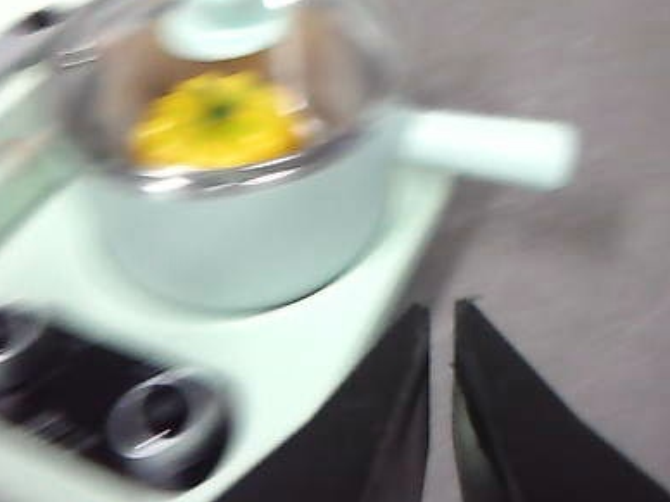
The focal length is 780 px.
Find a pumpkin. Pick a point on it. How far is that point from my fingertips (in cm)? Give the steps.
Where the fingertips would meet: pixel (444, 328), depth ~ 12.3 cm
Pumpkin: pixel (220, 121), depth ~ 37.3 cm
Ahead = object depth - fingertip depth = 37.3 - 12.3 = 25.0 cm
Right of the fingertips ~ -10.6 cm
Down from the fingertips ~ -4.0 cm
Total distance = sqrt(ahead**2 + right**2 + down**2) = sqrt(25.0**2 + (-10.6)**2 + (-4.0)**2) = 27.4 cm
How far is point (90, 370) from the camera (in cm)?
33.0
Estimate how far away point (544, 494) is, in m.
0.072
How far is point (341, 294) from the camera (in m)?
0.366
